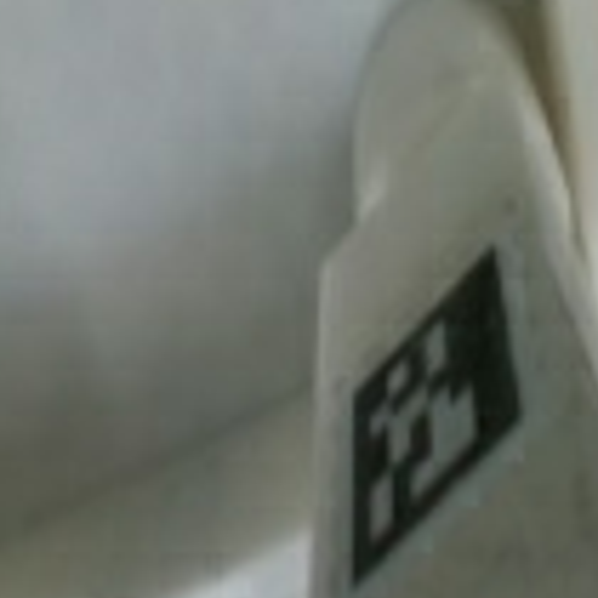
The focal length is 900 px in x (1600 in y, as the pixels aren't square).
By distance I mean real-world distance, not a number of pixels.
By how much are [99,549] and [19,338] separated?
2.6 centimetres

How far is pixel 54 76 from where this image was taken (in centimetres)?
16.0

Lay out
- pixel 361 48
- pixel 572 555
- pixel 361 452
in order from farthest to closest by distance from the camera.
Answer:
pixel 361 48 > pixel 361 452 > pixel 572 555

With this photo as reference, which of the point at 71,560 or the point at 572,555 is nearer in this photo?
the point at 572,555

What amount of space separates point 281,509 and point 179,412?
29mm

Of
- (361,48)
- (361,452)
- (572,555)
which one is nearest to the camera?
(572,555)

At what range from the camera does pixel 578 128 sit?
13.1 cm

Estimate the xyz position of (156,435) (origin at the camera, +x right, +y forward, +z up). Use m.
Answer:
(-0.026, 0.177, -0.014)

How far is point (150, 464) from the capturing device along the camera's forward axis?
0.18 m

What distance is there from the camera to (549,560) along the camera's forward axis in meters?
0.07

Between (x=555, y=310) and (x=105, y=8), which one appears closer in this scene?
(x=555, y=310)

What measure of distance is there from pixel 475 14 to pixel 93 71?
0.07 meters

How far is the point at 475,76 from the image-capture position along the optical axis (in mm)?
130

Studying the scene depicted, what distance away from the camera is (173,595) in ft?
0.51

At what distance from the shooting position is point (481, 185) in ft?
0.36

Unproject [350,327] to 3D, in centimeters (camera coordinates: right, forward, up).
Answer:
(0.7, 11.8, -0.2)

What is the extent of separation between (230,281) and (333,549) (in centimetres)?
7.4

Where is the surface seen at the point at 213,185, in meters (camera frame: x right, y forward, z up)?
(-0.015, 0.164, 0.011)

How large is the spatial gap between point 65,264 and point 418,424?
0.09m

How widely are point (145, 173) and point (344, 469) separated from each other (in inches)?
2.84

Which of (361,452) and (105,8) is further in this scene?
(105,8)

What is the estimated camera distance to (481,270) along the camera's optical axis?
10.2cm

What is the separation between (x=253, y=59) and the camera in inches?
6.20
